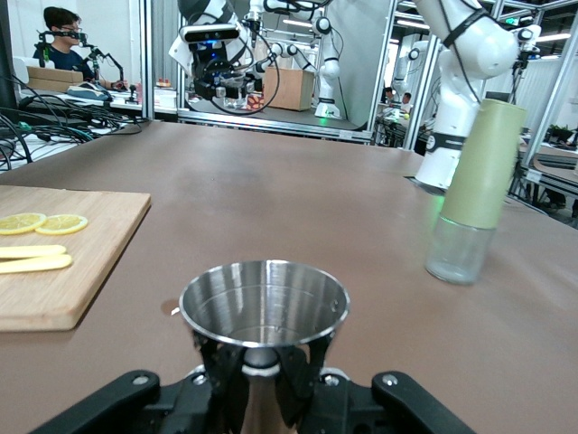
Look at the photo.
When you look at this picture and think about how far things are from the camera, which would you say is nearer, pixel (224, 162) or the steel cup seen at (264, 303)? the steel cup seen at (264, 303)
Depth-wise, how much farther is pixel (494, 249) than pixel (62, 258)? 252 millimeters
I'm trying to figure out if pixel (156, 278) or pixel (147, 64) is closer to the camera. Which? pixel (156, 278)
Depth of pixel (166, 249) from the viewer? 461 millimeters
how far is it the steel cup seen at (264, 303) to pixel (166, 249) 373 millimeters
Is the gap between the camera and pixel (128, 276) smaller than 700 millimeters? yes
